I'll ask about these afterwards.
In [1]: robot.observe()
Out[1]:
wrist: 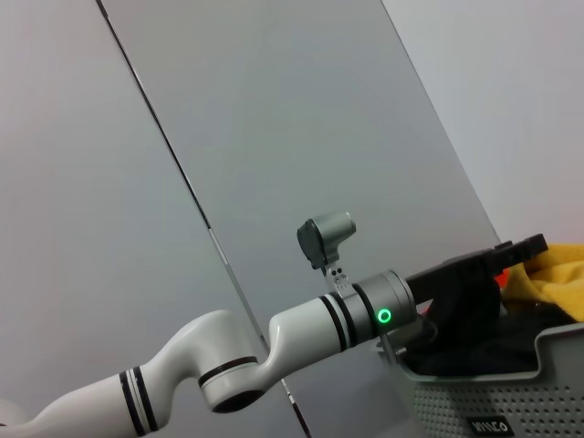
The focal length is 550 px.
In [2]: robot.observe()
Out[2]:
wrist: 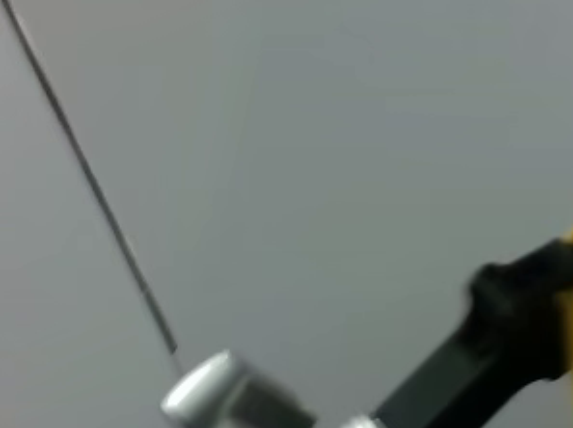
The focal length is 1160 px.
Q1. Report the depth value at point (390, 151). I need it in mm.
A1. Around 867 millimetres.

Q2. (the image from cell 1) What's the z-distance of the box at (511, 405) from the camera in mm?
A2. Around 514 millimetres.

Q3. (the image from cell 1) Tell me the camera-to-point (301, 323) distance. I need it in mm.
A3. Around 496 millimetres.

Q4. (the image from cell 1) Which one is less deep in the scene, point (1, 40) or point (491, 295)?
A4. Point (491, 295).

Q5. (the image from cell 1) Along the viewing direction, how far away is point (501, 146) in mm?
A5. Around 798 millimetres.

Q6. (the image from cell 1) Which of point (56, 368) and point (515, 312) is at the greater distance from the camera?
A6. Point (56, 368).

